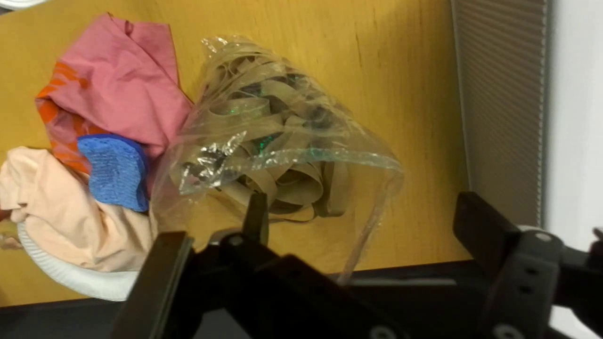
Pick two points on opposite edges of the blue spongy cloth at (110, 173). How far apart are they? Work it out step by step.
Actual size ≈ 6.5 cm
Opposite edges: (90, 174), (146, 172)
Apparent size = √((146 - 90)² + (174 - 172)²) = 56 px
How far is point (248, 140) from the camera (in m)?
0.214
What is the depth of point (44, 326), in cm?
63.1
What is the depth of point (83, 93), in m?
0.345
